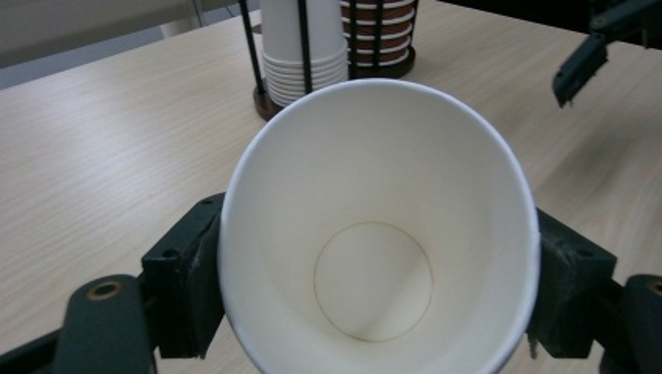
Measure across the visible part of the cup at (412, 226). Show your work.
Actual size ≈ 6.9 cm
Edge pixels: (222, 226), (537, 226)
Apparent size = 537 - 222 = 315 px
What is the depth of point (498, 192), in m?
0.081
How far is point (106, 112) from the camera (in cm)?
34.1
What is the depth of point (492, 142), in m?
0.079
